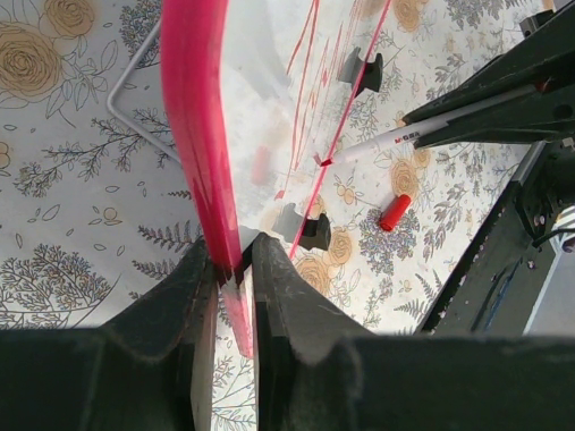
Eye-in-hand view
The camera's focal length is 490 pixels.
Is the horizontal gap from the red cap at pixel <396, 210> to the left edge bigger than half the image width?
Yes
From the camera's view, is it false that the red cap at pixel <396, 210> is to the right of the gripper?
No
